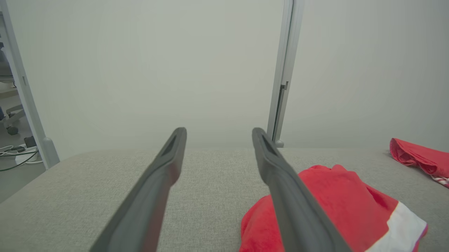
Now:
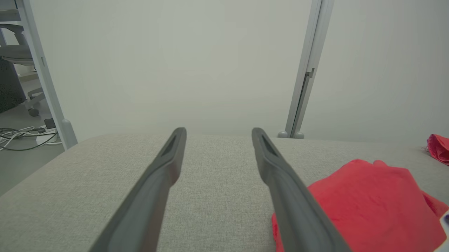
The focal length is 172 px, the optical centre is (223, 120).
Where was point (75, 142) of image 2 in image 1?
[57, 161]
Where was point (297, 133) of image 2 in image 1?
[277, 141]
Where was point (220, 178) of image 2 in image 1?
[197, 189]
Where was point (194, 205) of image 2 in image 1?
[172, 215]
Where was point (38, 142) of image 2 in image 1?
[17, 161]
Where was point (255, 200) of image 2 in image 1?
[228, 207]
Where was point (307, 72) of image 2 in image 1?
[282, 85]
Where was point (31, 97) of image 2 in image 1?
[10, 115]
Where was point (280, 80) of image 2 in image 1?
[257, 93]
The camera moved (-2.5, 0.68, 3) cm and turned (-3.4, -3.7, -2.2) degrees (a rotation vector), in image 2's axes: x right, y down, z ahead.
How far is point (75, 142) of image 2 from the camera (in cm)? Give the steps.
In image 1: (57, 161)
Lens distortion: too large to triangulate
Depth by eye ~ 84.2 cm
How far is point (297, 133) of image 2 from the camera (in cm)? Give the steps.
In image 1: (277, 141)
Lens distortion: small
Without the rotation = (277, 141) rotated by (3.4, 3.7, 2.2) degrees = (288, 133)
Shift in x = 288 - 297 = -9 px, too small to triangulate
Depth by eye ~ 73.5 cm
